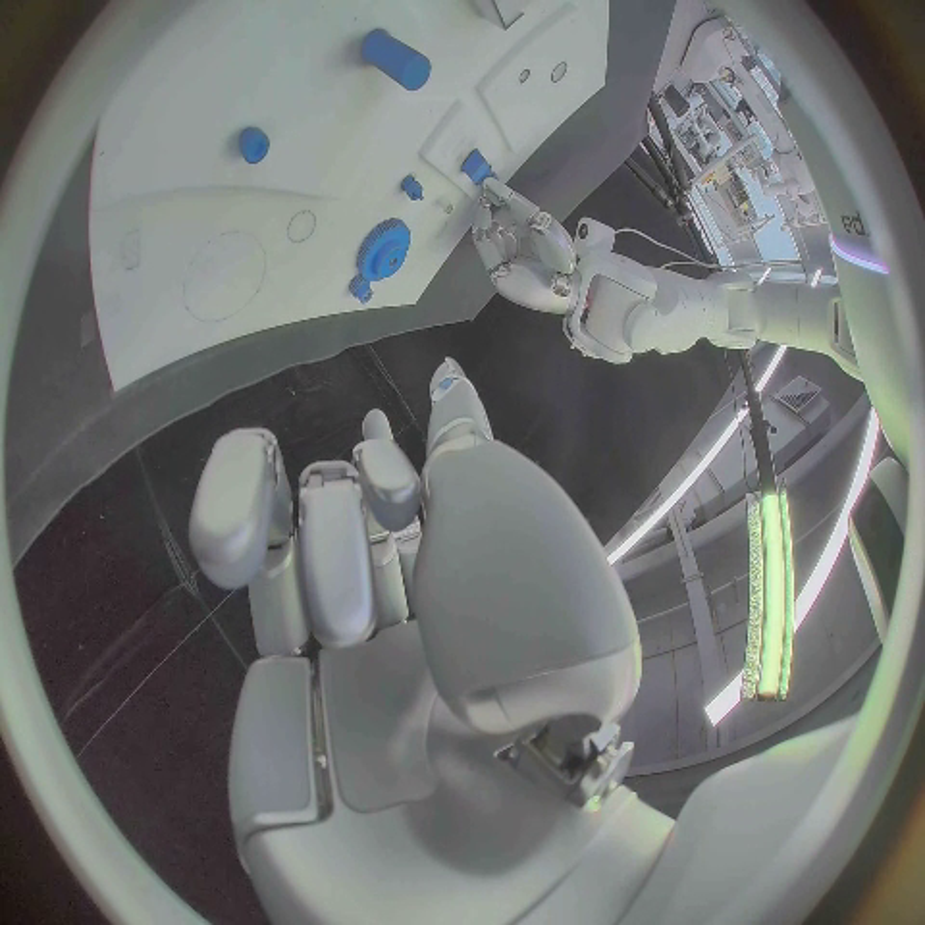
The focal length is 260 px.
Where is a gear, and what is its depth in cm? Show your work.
Location: (384, 251)
Opposite edges: (370, 277), (398, 221)
Size in pixels = √((398 - 370)² + (277 - 221)²) = 63 px
Actual size ≈ 5.4 cm
Distance = focal length · actual size / size in pixels = 260 · 5.4 / 63 = 22.3 cm
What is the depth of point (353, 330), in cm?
32.6
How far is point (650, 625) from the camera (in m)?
1.977
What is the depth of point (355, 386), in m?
0.905
